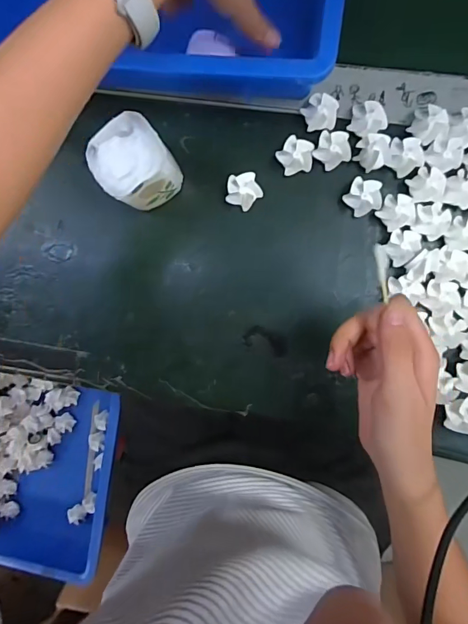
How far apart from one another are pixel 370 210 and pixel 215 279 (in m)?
0.164

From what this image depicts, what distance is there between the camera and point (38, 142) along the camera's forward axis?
246 millimetres

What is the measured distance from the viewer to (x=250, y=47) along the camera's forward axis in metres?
0.362

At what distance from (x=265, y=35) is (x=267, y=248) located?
0.586 feet

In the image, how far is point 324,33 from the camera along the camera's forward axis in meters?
0.327

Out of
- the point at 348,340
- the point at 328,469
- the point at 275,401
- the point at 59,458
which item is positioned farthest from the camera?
the point at 59,458

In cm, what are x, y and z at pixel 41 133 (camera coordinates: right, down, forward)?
(-11.4, -10.6, 24.3)

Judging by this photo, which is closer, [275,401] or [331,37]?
[331,37]

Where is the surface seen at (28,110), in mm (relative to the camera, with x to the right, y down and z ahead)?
(-111, -109, 222)

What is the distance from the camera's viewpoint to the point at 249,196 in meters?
0.396

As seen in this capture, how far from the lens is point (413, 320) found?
0.930 feet

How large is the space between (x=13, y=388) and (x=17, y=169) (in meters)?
0.559

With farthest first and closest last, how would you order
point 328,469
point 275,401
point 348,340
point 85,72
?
1. point 328,469
2. point 275,401
3. point 348,340
4. point 85,72

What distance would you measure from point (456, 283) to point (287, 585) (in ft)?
0.978

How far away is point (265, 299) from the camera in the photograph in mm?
412

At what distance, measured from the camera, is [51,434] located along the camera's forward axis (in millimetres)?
705

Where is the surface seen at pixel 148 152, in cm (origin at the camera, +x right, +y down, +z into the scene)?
(-7.7, -14.2, 36.6)

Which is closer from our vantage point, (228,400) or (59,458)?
(228,400)

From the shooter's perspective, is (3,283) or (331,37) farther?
(3,283)

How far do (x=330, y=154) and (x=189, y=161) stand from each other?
0.454 feet

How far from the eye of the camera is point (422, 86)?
383mm

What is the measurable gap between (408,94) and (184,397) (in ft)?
1.211

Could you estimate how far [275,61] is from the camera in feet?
1.172
